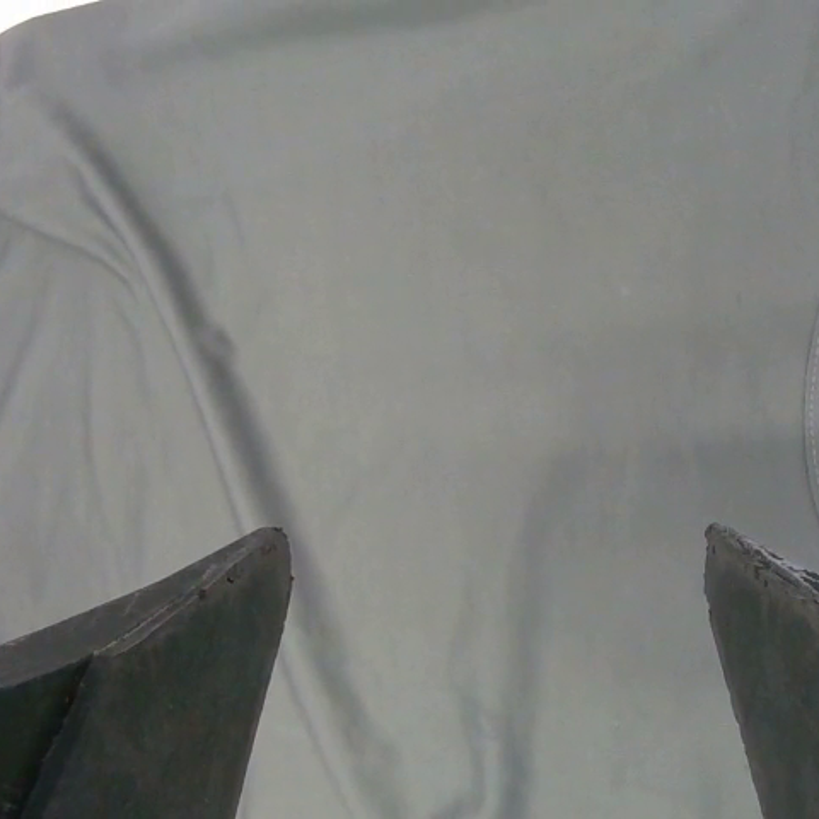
For the fingers to line up with the cloth at <391, 277>, the hand should shift 44 mm left.
Along the gripper's pointing direction, the cloth at <391, 277> lies ahead of the fingertips by 168 mm.
